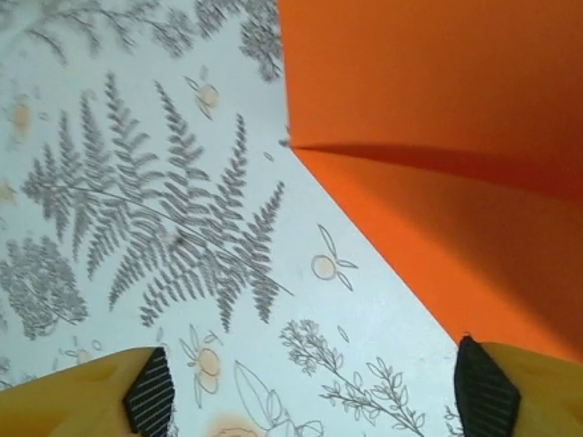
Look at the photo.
Give the along-axis distance from the fingertip plane to the creased orange paper at (466, 31).
a: 118 millimetres
b: 210 millimetres
c: 374 millimetres
d: 66 millimetres
Answer: d
Determine the lateral and vertical displacement of the end effector required to align it with the creased orange paper at (466, 31) in the gripper frame.
a: right: 40 millimetres / up: 48 millimetres
b: right: 40 millimetres / down: 48 millimetres
c: left: 40 millimetres / up: 48 millimetres
d: left: 40 millimetres / down: 48 millimetres
Answer: a
